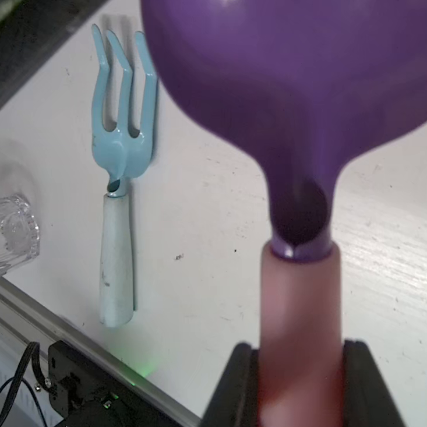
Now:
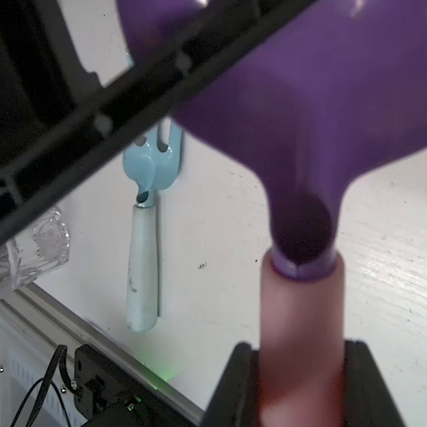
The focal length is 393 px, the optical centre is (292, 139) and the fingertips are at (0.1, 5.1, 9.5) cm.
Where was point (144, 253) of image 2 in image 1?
[117, 244]
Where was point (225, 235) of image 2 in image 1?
[203, 225]
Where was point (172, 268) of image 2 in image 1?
[147, 260]
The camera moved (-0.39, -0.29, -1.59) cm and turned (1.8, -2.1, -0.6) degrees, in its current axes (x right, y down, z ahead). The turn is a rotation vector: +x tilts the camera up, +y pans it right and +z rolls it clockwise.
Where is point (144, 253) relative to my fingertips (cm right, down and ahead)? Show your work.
In image 1: (117, 244)
Lens distortion: small, but non-square pixels can throw off triangulation
Estimated depth ≈ 32.0 cm
Right of the camera ≈ -12.1 cm
Down from the camera ≈ 8.7 cm
Offset = (right, down, depth) − fingertips = (-12.1, 8.7, 32.0) − (0.1, 5.1, 9.5) = (-12.2, 3.6, 22.5) cm
If I closed now, would that point be between the fingertips? no
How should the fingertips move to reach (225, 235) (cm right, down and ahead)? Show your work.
In image 1: (203, 225)
Lens distortion: small
Corrected for the turn = (203, 225) rotated by (-1.8, 2.1, 0.6) degrees = (216, 236)
Disparity in x = 216 − 225 = -9 px, too small to triangulate
Estimated depth ≈ 29.5 cm
Right of the camera ≈ -5.0 cm
Down from the camera ≈ 6.8 cm
Offset = (right, down, depth) − fingertips = (-5.0, 6.8, 29.5) − (0.1, 5.1, 9.5) = (-5.1, 1.7, 20.0) cm
If I closed now, would that point be between the fingertips? no
